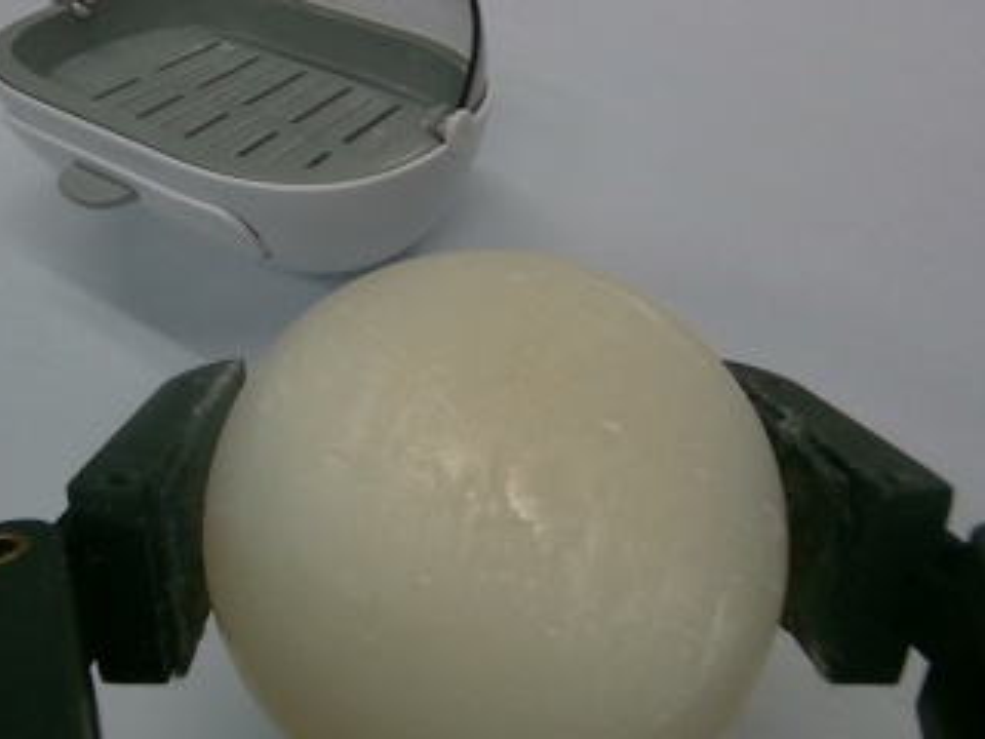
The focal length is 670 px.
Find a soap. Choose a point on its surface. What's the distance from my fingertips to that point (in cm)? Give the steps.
Where the fingertips would meet: pixel (470, 408), depth: about 11.2 cm
Soap: pixel (497, 515), depth: about 6.7 cm
Ahead = object depth - fingertip depth = 6.7 - 11.2 = -4.5 cm
Right of the fingertips: about -0.1 cm
Down from the fingertips: about 0.8 cm
Total distance = sqrt(ahead^2 + right^2 + down^2) = sqrt((-4.5)^2 + (-0.1)^2 + 0.8^2) = 4.6 cm
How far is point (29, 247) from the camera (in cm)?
20.6
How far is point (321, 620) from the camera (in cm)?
6.7
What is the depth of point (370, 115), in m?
0.179
